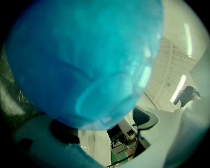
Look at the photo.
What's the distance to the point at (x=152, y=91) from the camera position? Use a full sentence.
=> The point at (x=152, y=91) lies at roughly 249 centimetres from the camera.
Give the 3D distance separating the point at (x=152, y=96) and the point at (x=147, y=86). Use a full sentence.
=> The point at (x=152, y=96) and the point at (x=147, y=86) sit about 71 centimetres from each other.
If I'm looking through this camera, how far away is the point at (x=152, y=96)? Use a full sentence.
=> Relative to the camera, the point at (x=152, y=96) sits at a depth of 250 centimetres.
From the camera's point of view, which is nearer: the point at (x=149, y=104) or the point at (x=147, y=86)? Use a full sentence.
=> When the point at (x=149, y=104) and the point at (x=147, y=86) are compared by distance to the camera, the closer is the point at (x=149, y=104).
